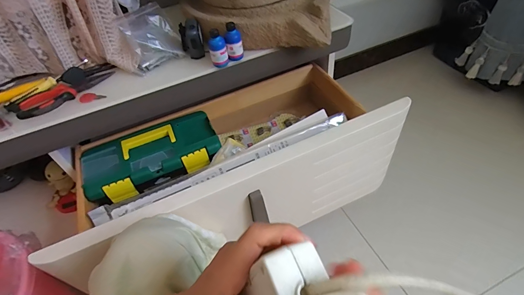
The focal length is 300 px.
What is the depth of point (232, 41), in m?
0.495
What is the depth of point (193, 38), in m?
0.516
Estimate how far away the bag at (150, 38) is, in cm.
53.8
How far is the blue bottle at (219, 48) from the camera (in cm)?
50.1
